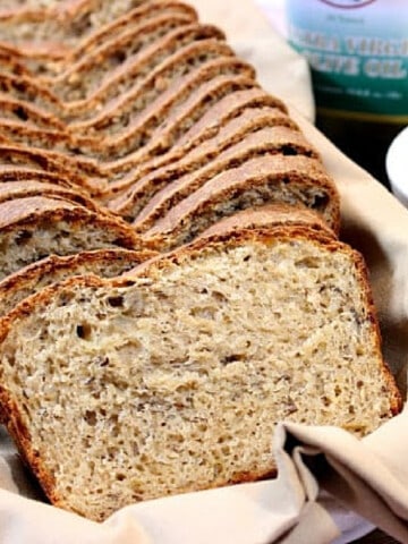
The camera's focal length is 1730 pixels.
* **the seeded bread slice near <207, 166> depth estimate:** 0.560 m.
